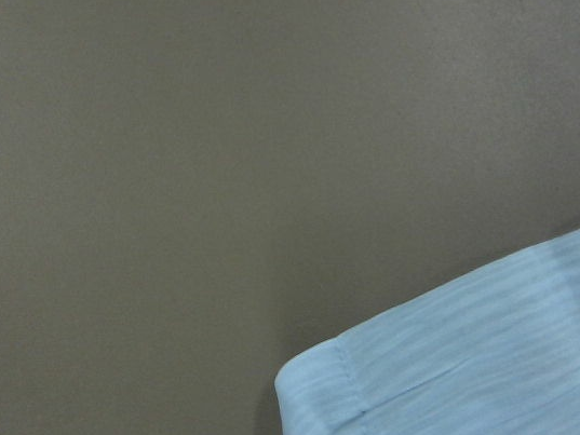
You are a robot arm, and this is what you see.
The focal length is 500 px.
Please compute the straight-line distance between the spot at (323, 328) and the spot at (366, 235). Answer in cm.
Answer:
3.8 cm
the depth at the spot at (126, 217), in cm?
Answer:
18.3 cm
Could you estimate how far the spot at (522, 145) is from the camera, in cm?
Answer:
20.1 cm
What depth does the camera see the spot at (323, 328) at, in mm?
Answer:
177 mm
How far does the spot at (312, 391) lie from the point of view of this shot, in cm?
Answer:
16.5 cm
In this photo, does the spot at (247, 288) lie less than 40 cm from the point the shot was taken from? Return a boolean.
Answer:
True
